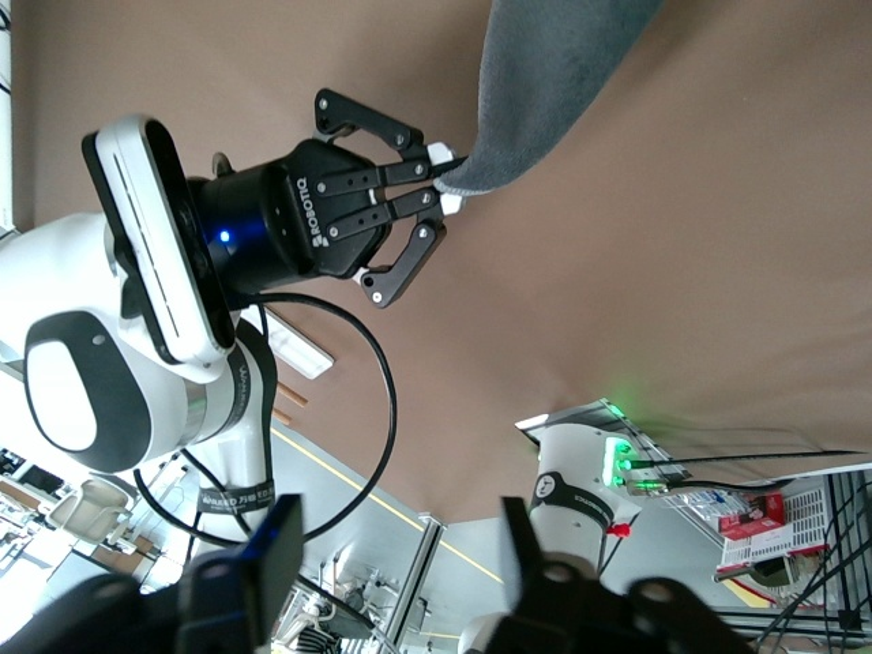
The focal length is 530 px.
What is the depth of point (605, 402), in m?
0.823
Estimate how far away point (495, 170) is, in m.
0.322
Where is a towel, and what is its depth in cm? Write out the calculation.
Pixel: (545, 81)
Endpoints: (482, 56), (574, 121)
Apparent span = sqrt((574 - 482)^2 + (121 - 56)^2) = 113 px
True span: about 7.1 cm
Depth = focal length * true span / apparent span = 530 * 7.1 / 113 = 33.3 cm
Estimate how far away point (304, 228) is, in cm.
33.0
